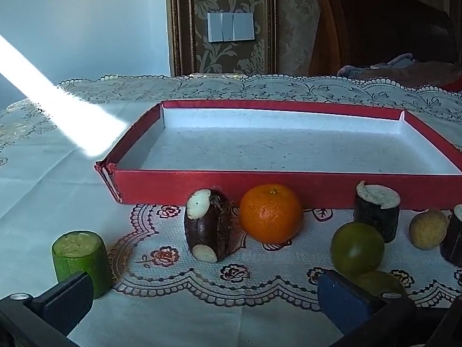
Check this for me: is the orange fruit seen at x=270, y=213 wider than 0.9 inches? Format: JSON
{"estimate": true}
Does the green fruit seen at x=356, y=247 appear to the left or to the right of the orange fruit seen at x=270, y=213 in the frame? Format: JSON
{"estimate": "right"}
